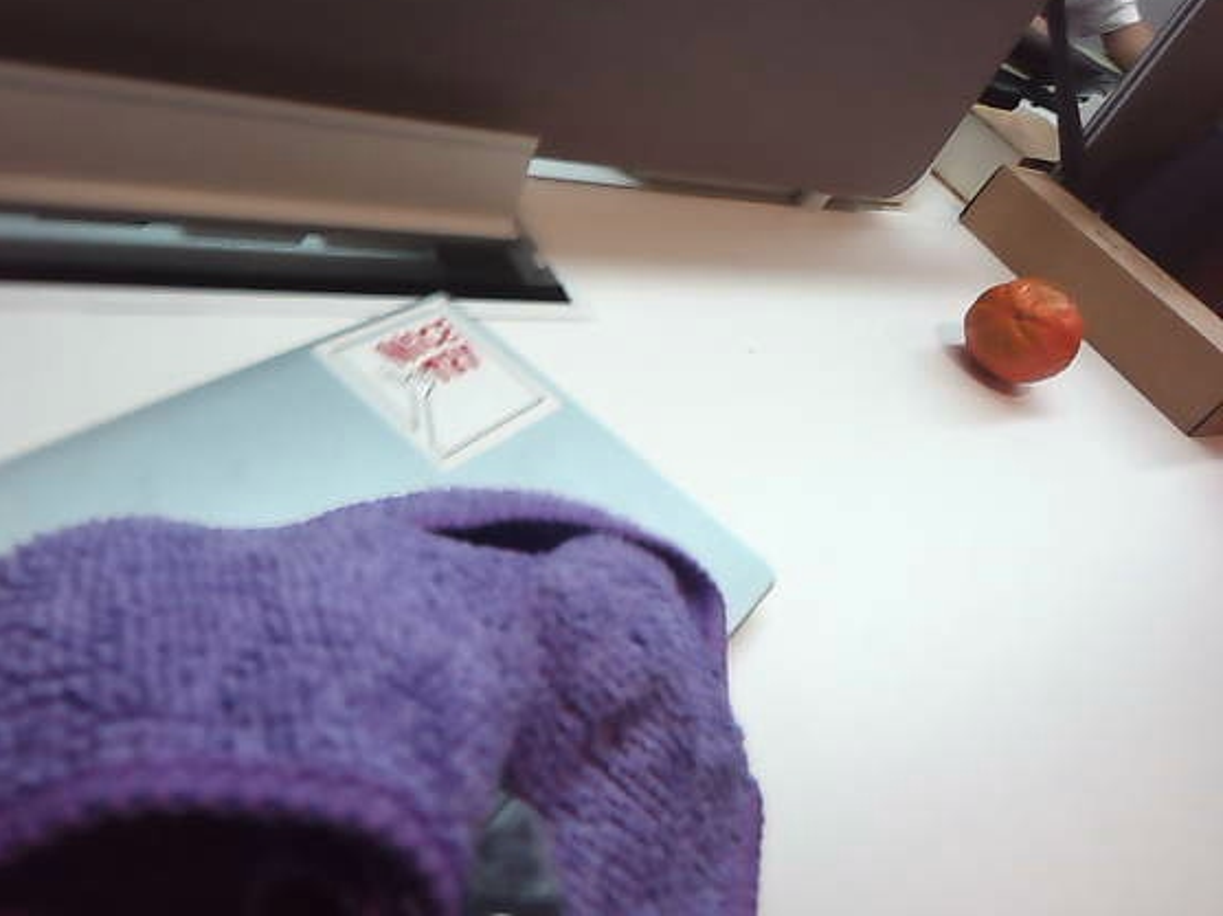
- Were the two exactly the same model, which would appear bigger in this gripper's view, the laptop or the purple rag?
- The purple rag
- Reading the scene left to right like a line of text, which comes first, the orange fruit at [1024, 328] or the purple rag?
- The purple rag
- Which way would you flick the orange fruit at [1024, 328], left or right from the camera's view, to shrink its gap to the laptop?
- Left
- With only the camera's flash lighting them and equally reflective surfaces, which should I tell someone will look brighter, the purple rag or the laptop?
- The purple rag
